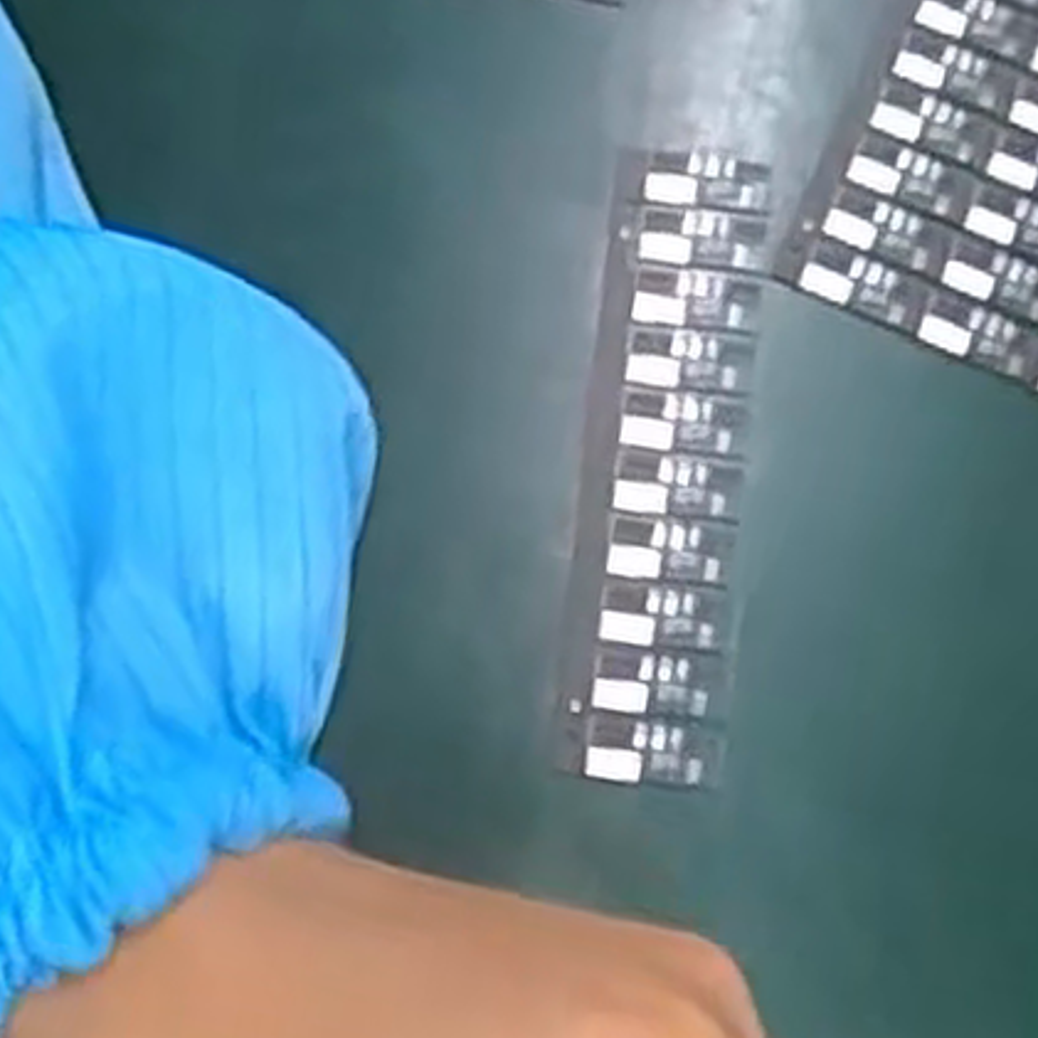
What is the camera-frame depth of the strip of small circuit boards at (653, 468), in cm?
28.7
